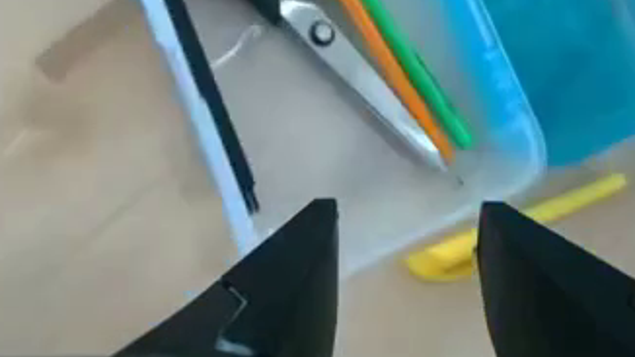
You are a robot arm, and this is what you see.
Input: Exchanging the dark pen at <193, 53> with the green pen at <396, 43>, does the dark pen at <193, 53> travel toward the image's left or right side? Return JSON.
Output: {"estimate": "right"}
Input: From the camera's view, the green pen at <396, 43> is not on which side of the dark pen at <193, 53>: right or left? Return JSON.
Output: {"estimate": "left"}
